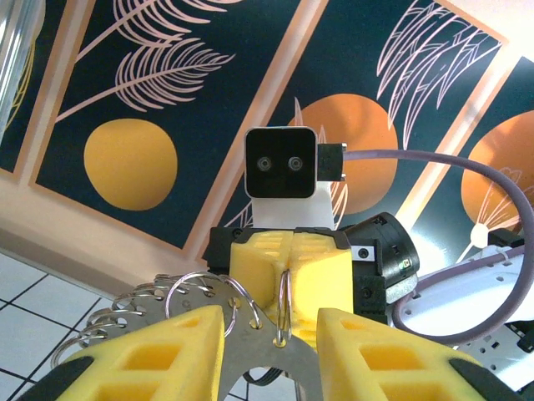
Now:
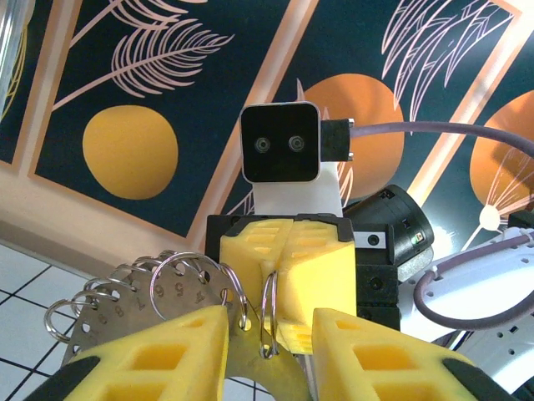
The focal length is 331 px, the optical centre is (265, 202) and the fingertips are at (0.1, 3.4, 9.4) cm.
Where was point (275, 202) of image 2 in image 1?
[275, 216]
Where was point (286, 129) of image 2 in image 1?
[286, 150]
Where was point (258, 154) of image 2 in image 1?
[260, 172]
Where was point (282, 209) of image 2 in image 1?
[281, 223]
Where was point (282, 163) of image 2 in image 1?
[281, 181]
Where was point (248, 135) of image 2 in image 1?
[251, 155]
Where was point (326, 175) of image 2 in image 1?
[321, 192]
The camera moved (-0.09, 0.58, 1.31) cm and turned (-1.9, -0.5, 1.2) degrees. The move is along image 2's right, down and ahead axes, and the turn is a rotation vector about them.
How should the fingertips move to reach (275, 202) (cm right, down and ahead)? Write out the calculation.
Same point in image 1: (275, 216)
Lens distortion: small
With the camera's turn undone = (275, 216) rotated by (1.9, 0.5, -1.2) degrees = (278, 205)
Disparity in x = 278 - 275 = 3 px, too small to triangulate
Depth ~ 18.7 cm
Right of the camera = (x - centre x) * depth / focal length = (275 - 265) * 18.7 / 331 = 0.6 cm
Down from the camera = (y - centre y) * depth / focal length = (202 - 202) * 18.7 / 331 = 0.0 cm
From the fingertips = (right, down, depth) - fingertips = (0.6, 0.0, 18.7) - (0.1, 3.4, 9.4) = (0.5, -3.4, 9.3) cm
Would the fingertips close on that exact spot? no
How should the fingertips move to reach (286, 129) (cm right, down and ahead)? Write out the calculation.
Same point in image 1: (286, 150)
Lens distortion: too large to triangulate
Depth ~ 17.6 cm
Right of the camera = (x - centre x) * depth / focal length = (286 - 265) * 17.6 / 331 = 1.1 cm
Down from the camera = (y - centre y) * depth / focal length = (129 - 202) * 17.6 / 331 = -3.9 cm
From the fingertips = (right, down, depth) - fingertips = (1.1, -3.9, 17.6) - (0.1, 3.4, 9.4) = (1.0, -7.3, 8.2) cm
Would the fingertips close on that exact spot? no
